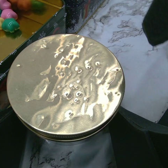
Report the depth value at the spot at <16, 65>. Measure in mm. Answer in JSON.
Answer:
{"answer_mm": 94}
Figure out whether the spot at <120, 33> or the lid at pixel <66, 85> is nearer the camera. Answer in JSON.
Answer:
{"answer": "lid at pixel <66, 85>"}
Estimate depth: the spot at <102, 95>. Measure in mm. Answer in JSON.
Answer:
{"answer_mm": 89}
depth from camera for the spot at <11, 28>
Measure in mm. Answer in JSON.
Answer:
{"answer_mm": 187}
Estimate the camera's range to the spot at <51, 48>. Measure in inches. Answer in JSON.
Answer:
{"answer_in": 4.1}
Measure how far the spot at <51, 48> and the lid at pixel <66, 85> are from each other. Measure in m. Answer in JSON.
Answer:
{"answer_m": 0.035}
